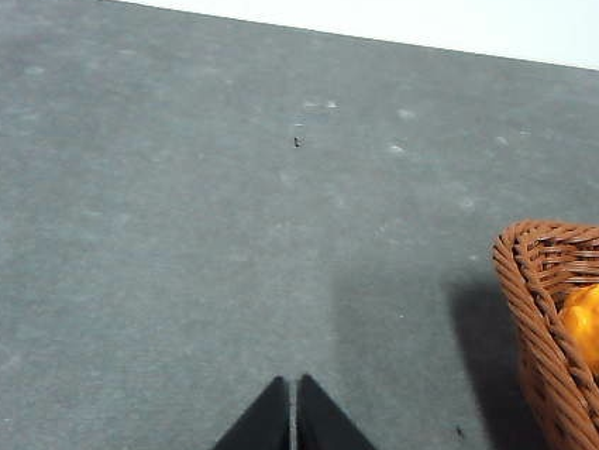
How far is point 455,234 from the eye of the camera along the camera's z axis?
1.338ft

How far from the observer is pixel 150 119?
481mm

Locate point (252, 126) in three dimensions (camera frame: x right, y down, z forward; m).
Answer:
(-0.036, -0.076, 0.497)

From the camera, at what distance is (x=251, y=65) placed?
1.998 feet

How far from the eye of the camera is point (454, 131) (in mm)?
546

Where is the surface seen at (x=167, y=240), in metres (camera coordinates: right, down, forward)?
(-0.074, 0.009, 0.359)

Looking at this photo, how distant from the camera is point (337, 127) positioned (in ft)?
1.698

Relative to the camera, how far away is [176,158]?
438 millimetres

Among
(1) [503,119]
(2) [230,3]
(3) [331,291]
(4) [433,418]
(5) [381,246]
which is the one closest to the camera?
(4) [433,418]

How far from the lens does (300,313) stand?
1.061 feet

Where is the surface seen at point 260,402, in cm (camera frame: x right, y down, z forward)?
(-0.7, 3.1, 11.1)

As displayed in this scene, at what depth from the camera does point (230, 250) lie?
360 millimetres

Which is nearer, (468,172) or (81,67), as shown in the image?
(468,172)

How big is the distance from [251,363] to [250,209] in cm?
13.0

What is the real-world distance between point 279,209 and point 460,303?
125mm

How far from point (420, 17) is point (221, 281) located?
0.497 meters

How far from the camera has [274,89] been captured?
567 mm

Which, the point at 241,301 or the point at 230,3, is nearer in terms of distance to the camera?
the point at 241,301

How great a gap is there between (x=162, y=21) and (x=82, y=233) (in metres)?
0.397

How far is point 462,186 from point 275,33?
1.107 feet

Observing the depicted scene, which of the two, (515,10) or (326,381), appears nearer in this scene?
(326,381)

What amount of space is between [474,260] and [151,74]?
32.5 cm

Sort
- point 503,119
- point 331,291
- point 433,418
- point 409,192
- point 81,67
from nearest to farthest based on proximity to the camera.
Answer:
point 433,418
point 331,291
point 409,192
point 81,67
point 503,119
